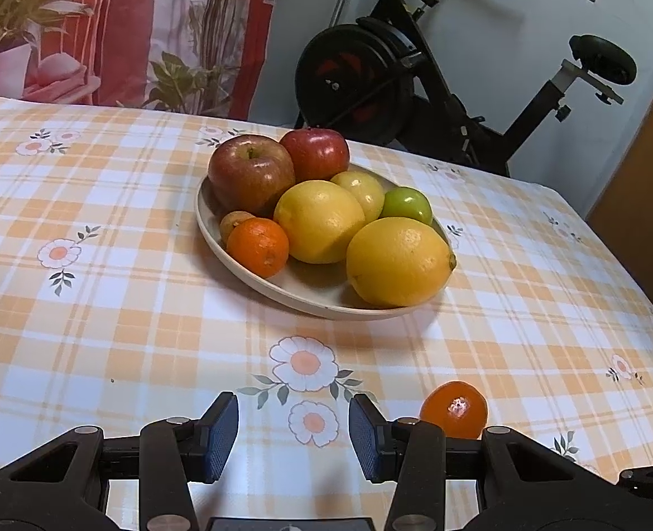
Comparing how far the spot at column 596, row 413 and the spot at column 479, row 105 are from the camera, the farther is the spot at column 479, row 105.
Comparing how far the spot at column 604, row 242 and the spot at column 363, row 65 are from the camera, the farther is the spot at column 363, row 65.
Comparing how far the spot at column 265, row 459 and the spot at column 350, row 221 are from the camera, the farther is the spot at column 350, row 221.
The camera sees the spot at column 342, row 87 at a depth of 137.1 cm.
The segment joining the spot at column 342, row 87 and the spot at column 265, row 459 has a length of 139.1 cm.
